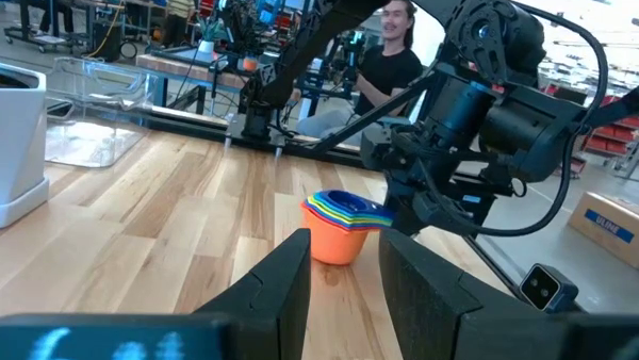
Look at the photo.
Operator: At what distance from the camera does the basket located at (102, 81) appear?
Robot: 0.67 meters
Operator: For this image, determine the depth of pixel (612, 207).
Robot: 3.11 meters
Operator: how far away is pixel (617, 21) from the camera in this shot
Robot: 3.94 meters
Operator: Work out whether pixel (435, 259) or pixel (58, 43) is the more distant one.
Robot: Pixel (58, 43)
Operator: What distance separates pixel (74, 85) from the camera?
Robot: 0.64 meters
